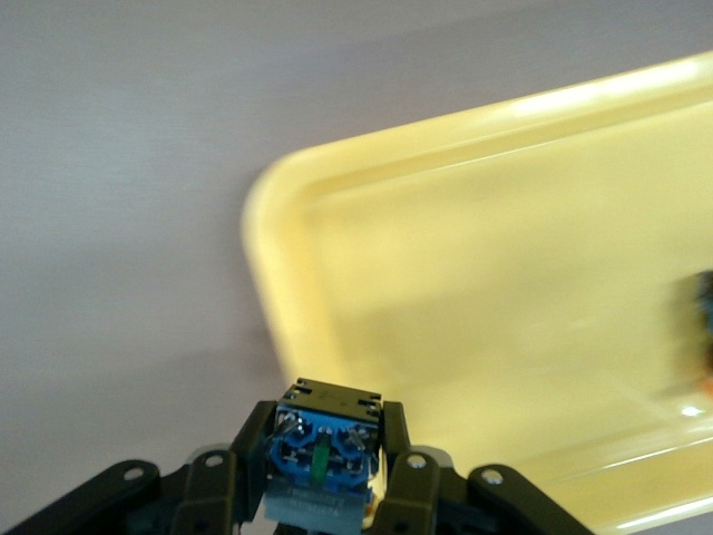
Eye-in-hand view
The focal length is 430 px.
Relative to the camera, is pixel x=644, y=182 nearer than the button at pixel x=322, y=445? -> no
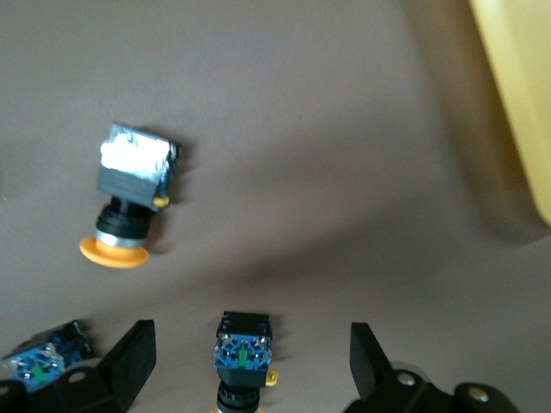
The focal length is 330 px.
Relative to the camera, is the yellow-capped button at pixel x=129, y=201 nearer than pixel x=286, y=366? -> yes
